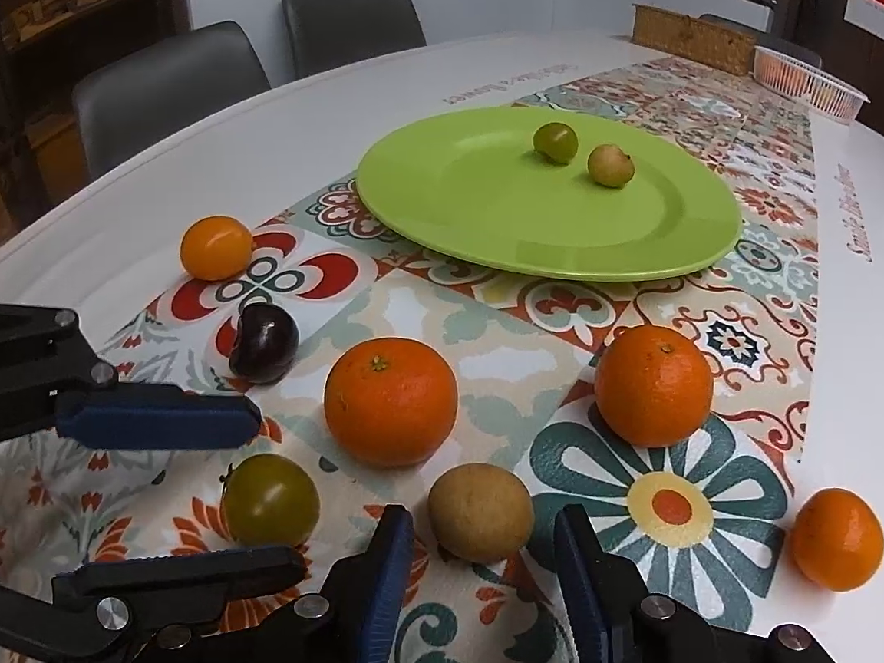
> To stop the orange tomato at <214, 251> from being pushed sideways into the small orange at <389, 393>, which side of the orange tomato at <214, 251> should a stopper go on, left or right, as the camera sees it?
right
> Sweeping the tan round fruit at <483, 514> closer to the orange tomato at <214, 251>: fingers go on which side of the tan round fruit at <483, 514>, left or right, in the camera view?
right
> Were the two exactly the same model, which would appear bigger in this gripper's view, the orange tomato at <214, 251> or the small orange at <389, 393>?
the small orange
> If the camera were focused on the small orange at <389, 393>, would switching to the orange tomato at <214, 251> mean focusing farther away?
yes
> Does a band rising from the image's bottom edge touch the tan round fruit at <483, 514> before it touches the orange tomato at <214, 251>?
yes
